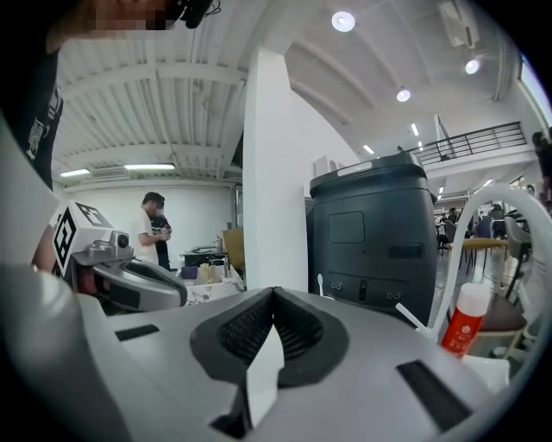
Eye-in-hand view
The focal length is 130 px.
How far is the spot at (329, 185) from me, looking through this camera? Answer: Roughly 51.4 centimeters
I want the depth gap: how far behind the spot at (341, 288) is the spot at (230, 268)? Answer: Roughly 47.0 centimeters
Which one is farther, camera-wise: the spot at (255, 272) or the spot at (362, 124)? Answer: The spot at (362, 124)
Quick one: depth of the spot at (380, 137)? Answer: Roughly 376.7 centimeters
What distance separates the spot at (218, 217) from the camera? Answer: Roughly 372.2 centimeters
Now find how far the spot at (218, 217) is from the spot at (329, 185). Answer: Roughly 375.6 centimeters
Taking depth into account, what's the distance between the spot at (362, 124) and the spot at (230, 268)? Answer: Roughly 647.6 centimeters
